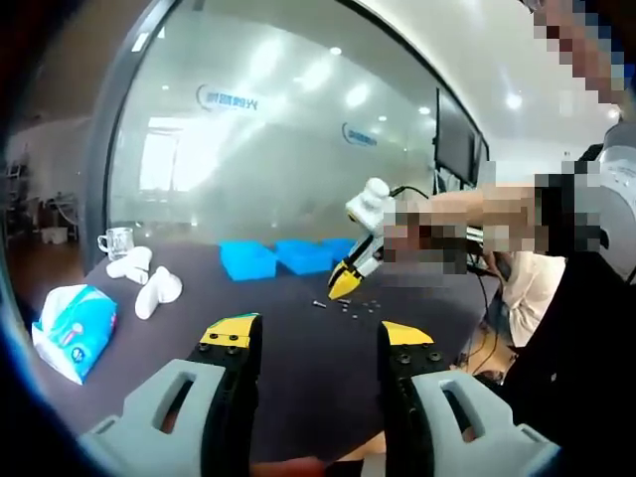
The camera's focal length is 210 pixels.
Operator: Is the scattered hardware @ column 355, row 314 in excess of 66 centimeters from the lens?
Robot: no
Operator: which one is more distant the bins @ column 246, row 260 or the spot at pixel column 325, row 178
Robot: the spot at pixel column 325, row 178
Operator: In the actual world, the spot at pixel column 325, row 178 is how far from the bins @ column 246, row 260?
Robot: roughly 57.7 centimeters
Operator: I'm trying to tell which is farther from the camera, the spot at pixel column 475, row 328 or the spot at pixel column 455, row 284.
Robot: the spot at pixel column 455, row 284
Operator: From the camera, how far is the spot at pixel column 230, row 257?
Robot: roughly 41.7 centimeters
